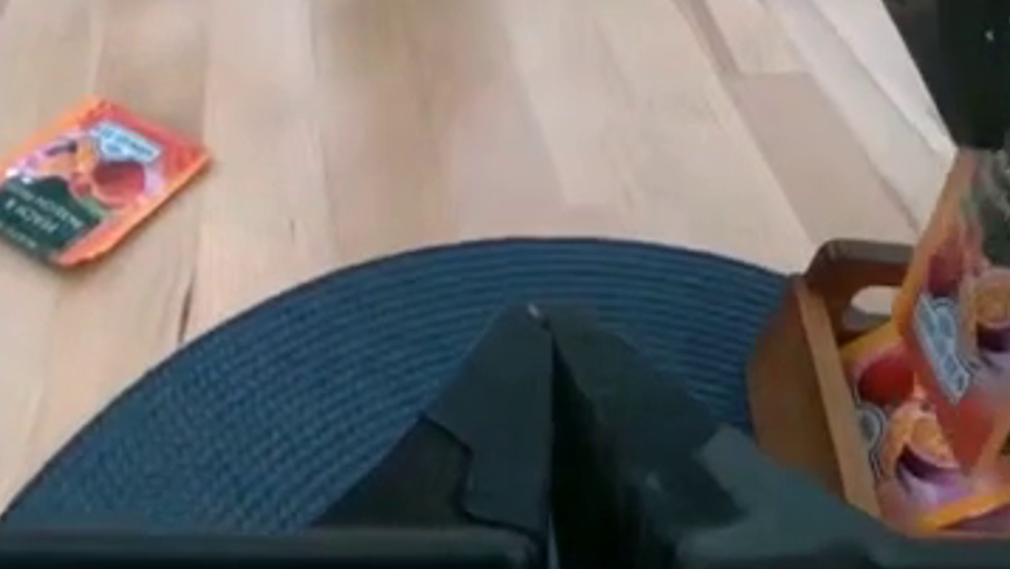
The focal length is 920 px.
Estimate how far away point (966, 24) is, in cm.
21.1
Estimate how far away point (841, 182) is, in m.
0.389
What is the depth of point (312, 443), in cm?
27.9
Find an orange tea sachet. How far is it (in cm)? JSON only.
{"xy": [60, 196], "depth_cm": 33.7}
